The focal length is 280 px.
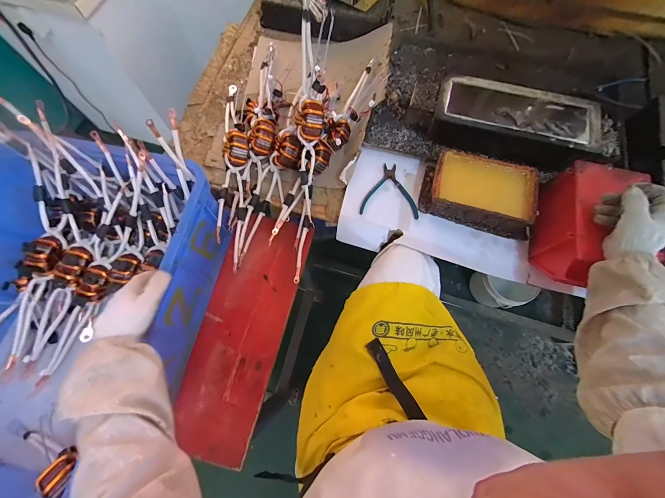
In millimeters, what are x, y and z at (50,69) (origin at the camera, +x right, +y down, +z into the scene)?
(-1083, -691, 1082)

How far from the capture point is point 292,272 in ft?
2.154

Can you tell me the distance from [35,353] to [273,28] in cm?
101.6

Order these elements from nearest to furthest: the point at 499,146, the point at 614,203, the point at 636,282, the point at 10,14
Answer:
the point at 636,282, the point at 614,203, the point at 499,146, the point at 10,14

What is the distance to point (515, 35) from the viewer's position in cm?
81.1

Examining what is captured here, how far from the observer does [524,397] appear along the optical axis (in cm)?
118.8

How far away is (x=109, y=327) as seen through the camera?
0.361 meters

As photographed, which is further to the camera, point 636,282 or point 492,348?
point 492,348

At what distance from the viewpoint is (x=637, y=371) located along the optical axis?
33.9 centimetres

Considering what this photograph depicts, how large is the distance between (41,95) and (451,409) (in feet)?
6.115

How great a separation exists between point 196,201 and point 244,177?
16.7cm

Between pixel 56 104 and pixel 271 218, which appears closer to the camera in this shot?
pixel 271 218

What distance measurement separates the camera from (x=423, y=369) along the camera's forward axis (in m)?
0.479

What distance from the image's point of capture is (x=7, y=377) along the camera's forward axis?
533mm

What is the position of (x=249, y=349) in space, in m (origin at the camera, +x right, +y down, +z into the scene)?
(-0.177, 0.213, 0.600)

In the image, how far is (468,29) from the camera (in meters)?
0.820

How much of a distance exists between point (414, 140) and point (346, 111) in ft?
0.586

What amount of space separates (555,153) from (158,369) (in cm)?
81.1

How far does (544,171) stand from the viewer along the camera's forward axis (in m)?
0.645

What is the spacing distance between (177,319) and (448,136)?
70.8cm

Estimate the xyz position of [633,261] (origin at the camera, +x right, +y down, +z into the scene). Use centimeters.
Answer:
(43.4, 1.8, 40.7)

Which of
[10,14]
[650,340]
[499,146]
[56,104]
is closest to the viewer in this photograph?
[650,340]

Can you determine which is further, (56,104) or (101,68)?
(56,104)
